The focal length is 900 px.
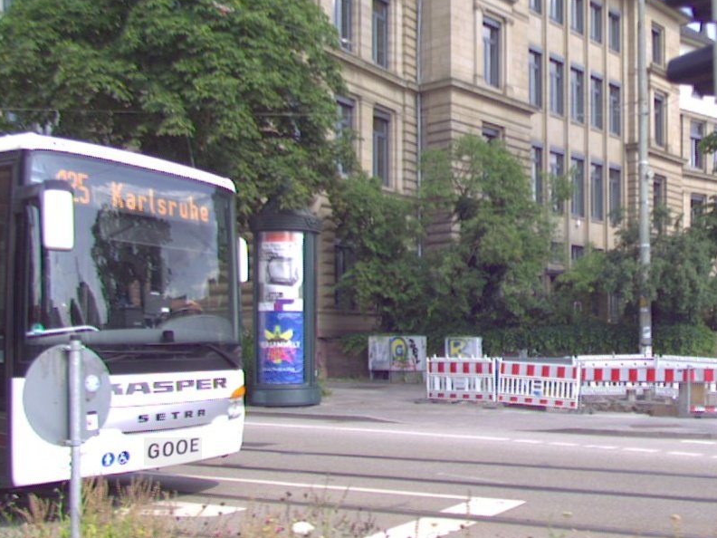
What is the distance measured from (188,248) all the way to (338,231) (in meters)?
21.7

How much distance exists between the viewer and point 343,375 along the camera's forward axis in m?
30.8

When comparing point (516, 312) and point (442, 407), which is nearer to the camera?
point (442, 407)

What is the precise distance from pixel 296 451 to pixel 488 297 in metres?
17.9

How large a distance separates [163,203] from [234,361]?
163cm

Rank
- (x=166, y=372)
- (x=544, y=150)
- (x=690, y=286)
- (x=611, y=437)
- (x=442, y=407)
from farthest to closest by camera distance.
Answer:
(x=544, y=150)
(x=690, y=286)
(x=442, y=407)
(x=611, y=437)
(x=166, y=372)

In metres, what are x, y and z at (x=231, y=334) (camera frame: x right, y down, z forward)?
(-1.26, 0.66, 9.47)

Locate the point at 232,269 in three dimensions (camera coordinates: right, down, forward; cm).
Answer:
(-125, 1, 956)

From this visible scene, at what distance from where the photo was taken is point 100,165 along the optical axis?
832cm

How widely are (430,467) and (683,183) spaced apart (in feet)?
155

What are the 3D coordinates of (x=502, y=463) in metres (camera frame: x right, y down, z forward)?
(1.69, 2.21, 10.37)

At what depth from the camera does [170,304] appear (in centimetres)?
892

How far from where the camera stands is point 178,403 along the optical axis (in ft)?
27.7

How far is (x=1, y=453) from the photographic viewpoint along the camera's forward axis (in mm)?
7333

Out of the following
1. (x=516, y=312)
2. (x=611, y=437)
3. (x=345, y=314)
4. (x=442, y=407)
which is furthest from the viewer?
(x=345, y=314)

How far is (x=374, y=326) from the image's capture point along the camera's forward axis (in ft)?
112

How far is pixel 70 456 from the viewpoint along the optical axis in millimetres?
7682

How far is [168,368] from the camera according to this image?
8.44 metres

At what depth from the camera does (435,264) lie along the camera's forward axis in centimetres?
3035

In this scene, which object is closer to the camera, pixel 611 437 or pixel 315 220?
pixel 611 437

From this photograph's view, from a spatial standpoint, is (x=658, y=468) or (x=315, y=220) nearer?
(x=658, y=468)

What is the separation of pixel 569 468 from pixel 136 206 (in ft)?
16.9

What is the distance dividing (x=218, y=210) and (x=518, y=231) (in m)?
19.4
